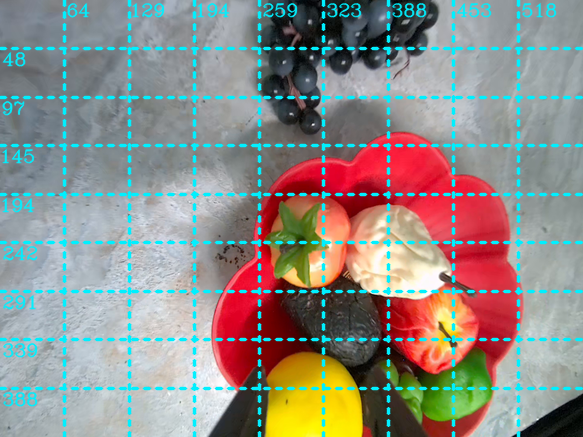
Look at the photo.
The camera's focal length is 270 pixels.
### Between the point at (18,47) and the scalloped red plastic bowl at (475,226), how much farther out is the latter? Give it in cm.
3.3 cm

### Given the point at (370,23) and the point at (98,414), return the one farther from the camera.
the point at (98,414)

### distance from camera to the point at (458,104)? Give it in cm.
25.7 cm

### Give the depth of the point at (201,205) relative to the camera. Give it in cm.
21.7 cm

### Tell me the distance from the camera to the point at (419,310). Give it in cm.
18.8 cm

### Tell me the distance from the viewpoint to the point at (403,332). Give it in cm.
19.7 cm

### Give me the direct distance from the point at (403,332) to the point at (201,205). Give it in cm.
17.8 cm

